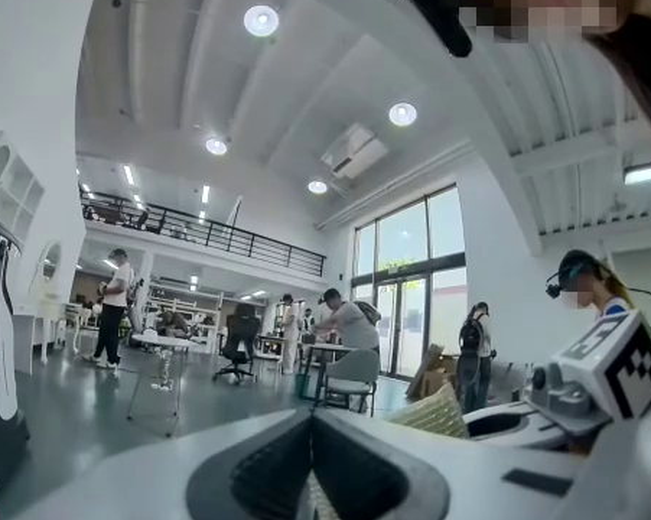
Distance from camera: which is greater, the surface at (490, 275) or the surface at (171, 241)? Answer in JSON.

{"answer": "surface at (171, 241)"}

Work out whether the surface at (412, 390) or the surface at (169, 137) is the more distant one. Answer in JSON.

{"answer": "surface at (169, 137)"}

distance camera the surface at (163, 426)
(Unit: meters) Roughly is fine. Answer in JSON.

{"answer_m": 1.1}

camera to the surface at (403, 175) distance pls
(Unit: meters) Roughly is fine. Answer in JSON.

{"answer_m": 5.1}

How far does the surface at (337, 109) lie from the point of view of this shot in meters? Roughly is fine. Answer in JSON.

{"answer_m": 4.7}

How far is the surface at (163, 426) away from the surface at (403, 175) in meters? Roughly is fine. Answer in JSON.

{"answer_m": 6.0}

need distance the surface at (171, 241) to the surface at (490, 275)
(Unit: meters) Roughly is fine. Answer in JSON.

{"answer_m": 6.8}

